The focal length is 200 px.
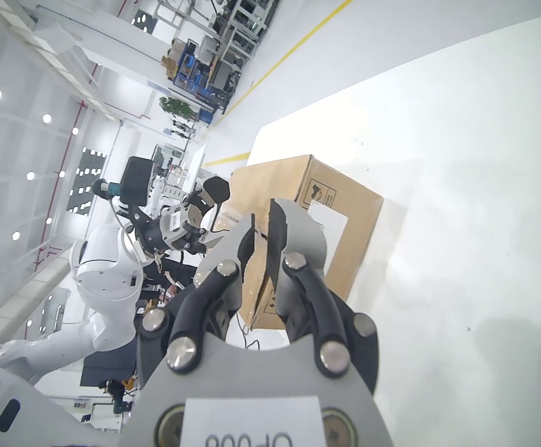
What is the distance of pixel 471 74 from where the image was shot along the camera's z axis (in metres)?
0.24

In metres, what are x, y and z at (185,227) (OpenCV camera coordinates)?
(-0.120, 0.020, 0.304)

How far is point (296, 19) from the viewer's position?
264.4 cm

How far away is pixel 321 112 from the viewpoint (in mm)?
539

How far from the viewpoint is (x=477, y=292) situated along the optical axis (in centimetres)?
19.4

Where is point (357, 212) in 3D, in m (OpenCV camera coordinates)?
(0.139, -0.001, 0.302)

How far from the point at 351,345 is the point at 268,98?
3.11 metres

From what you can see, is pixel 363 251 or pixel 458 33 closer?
pixel 363 251

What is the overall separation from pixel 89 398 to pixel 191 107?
7.90 m

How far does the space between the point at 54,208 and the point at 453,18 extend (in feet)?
31.69

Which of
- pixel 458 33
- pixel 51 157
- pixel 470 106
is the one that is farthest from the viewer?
pixel 51 157

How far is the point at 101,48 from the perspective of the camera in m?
4.50

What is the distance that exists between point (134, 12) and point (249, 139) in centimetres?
595.7

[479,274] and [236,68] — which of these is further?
[236,68]

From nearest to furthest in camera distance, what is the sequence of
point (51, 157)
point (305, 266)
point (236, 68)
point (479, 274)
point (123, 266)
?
1. point (305, 266)
2. point (479, 274)
3. point (123, 266)
4. point (236, 68)
5. point (51, 157)

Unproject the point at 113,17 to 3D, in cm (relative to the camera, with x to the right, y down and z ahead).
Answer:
(-372.4, -478.2, 444.2)

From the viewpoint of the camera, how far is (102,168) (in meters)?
6.72

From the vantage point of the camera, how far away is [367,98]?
40.7 centimetres

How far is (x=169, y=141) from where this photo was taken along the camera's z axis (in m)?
7.23

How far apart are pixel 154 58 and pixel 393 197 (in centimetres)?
694.5

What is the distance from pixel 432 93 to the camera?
0.953ft

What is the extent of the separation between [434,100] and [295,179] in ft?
0.82

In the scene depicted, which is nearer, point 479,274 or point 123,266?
point 479,274
